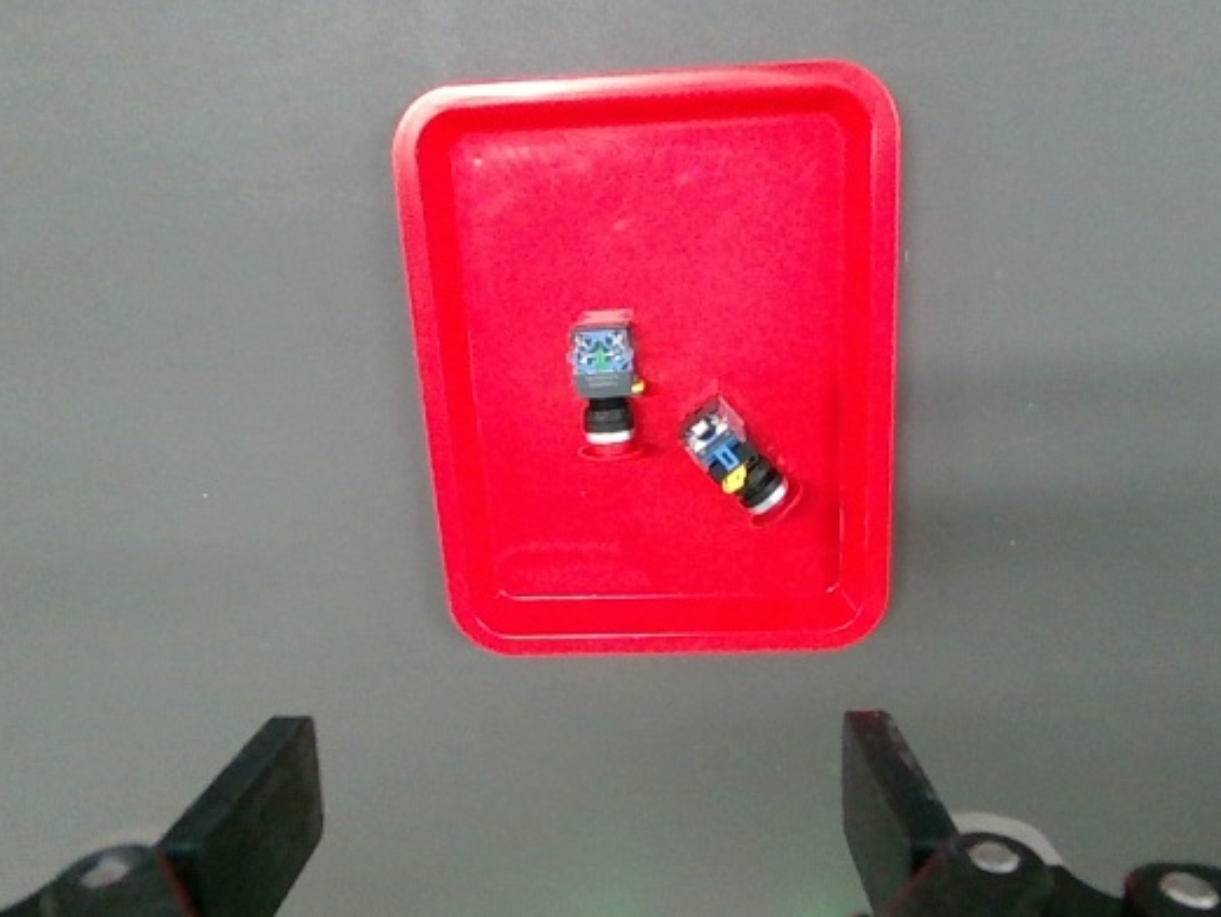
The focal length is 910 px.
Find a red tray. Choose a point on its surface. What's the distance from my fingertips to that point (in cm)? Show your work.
Where the fingertips would meet: pixel (584, 773), depth: about 16.4 cm
Red tray: pixel (719, 204), depth: about 50.4 cm
Ahead = object depth - fingertip depth = 50.4 - 16.4 = 34.0 cm
Right of the fingertips: about 5.4 cm
Down from the fingertips: about -18.8 cm
Straight-line distance = sqrt(ahead^2 + right^2 + down^2) = sqrt(34.0^2 + 5.4^2 + (-18.8)^2) = 39.2 cm
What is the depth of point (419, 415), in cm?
55.1
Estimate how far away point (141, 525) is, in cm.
58.4
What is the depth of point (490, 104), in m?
0.484
